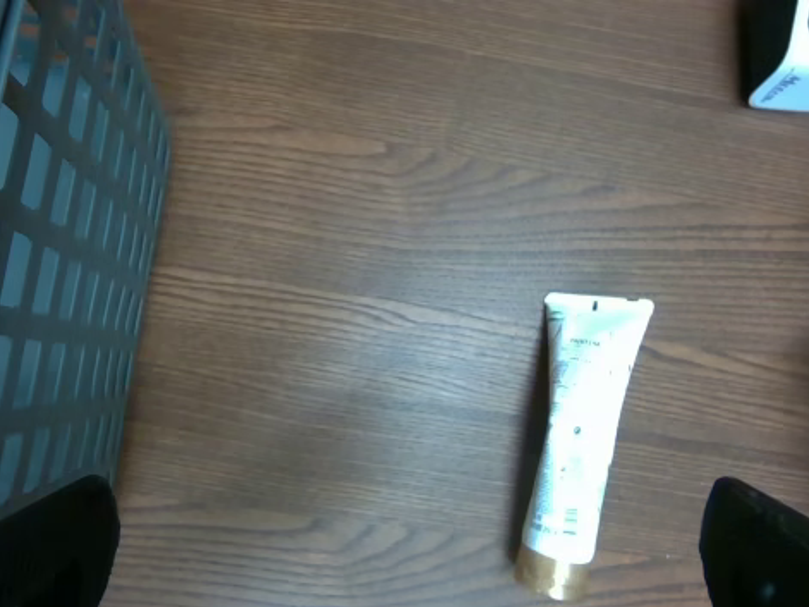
What lateral offset do the fingertips have to make up to be aligned with the tube at pixel x=595, y=324? -> 139 millimetres right
In the direction the gripper is pointing, how far off is the tube at pixel x=595, y=324? -> 285 millimetres
